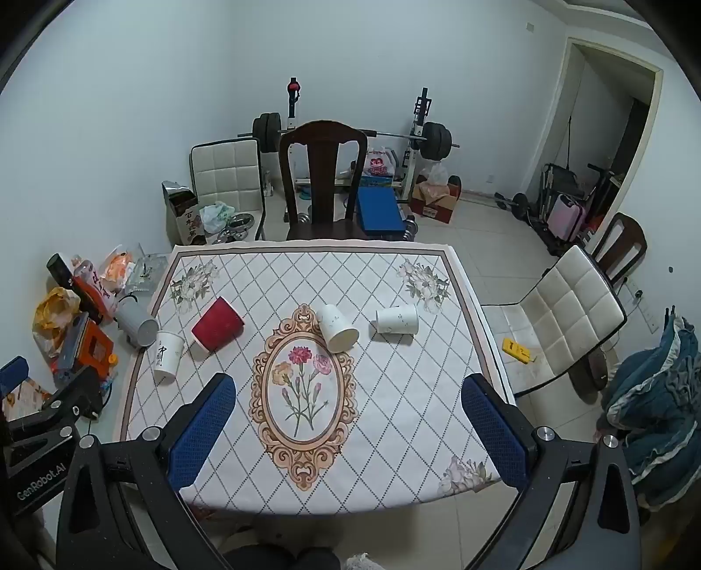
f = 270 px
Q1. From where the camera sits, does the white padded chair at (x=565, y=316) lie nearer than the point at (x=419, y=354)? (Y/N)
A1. N

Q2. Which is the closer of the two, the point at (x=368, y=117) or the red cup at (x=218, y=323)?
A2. The red cup at (x=218, y=323)

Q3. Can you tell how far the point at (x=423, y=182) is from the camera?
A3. 2080mm

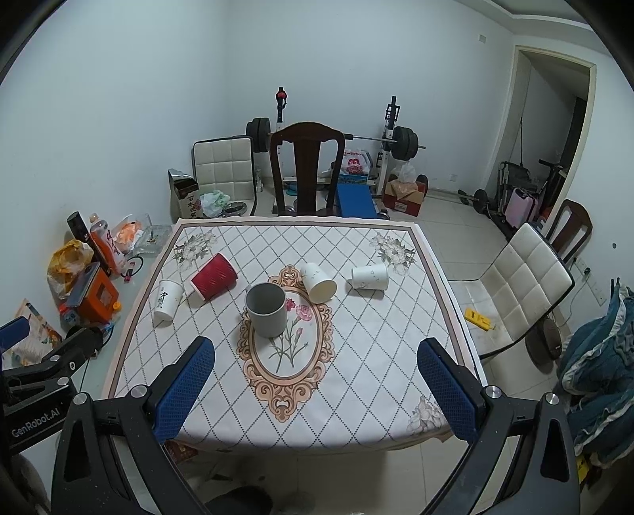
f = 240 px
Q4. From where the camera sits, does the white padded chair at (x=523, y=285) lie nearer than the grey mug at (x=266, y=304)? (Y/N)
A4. N

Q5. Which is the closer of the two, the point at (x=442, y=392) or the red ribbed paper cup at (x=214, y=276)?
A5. The point at (x=442, y=392)

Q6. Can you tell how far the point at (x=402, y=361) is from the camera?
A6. 496mm

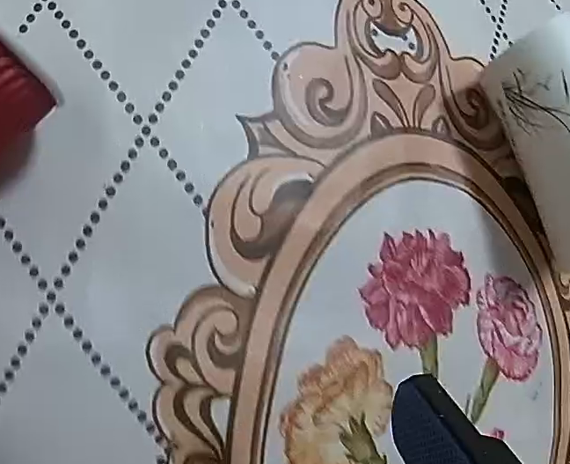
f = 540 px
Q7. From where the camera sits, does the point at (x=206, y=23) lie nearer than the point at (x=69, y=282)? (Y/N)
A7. N

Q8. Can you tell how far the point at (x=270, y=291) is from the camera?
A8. 184mm

